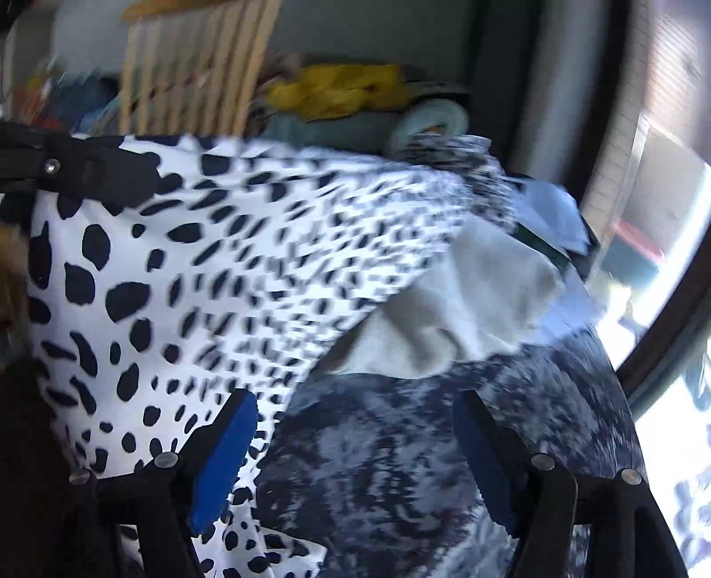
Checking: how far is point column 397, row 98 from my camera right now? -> 89.1 cm
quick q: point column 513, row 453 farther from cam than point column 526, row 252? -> no
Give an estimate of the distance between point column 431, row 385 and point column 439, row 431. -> 5.3 cm
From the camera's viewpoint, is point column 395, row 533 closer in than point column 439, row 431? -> yes
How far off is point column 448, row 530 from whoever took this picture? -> 21.7 cm
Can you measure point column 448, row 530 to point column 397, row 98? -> 109.0 cm
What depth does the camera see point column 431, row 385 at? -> 32.7 cm
